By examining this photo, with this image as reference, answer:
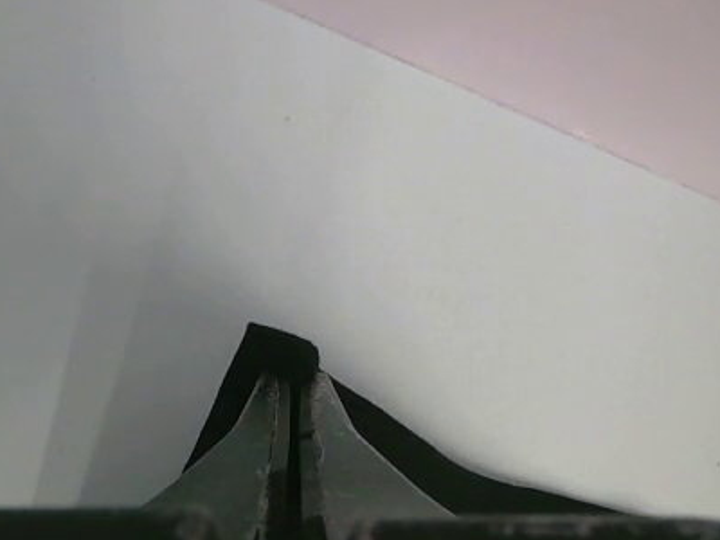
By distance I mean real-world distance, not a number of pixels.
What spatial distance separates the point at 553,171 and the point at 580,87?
0.033m

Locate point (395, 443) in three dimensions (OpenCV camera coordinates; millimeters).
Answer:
(10, 49, 196)

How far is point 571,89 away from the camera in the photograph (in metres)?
0.204

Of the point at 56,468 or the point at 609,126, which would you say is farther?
the point at 609,126

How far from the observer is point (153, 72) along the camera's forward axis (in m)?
0.174

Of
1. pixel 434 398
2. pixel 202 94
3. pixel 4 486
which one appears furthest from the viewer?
pixel 434 398

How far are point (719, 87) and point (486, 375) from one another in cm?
9.7

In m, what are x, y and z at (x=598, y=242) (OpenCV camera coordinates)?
(0.077, -0.009, 0.235)

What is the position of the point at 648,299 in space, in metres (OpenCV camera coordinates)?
(0.096, 0.010, 0.242)

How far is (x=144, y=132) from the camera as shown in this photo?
172 millimetres

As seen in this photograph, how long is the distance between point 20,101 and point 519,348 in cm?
15.4

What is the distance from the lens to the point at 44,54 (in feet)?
0.533

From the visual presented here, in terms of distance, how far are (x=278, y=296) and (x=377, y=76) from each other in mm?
69

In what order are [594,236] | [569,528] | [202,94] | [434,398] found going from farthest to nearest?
[594,236] > [434,398] > [202,94] > [569,528]

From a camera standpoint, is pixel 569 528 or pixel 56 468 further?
pixel 56 468

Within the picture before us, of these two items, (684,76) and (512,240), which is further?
(512,240)

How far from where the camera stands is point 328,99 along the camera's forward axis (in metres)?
0.195

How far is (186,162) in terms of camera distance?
17.6 cm

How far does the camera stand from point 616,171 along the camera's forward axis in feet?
0.788

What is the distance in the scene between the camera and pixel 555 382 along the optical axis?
0.223 meters

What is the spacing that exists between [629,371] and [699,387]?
0.107ft

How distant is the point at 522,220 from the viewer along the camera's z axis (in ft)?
0.727

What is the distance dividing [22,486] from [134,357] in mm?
39
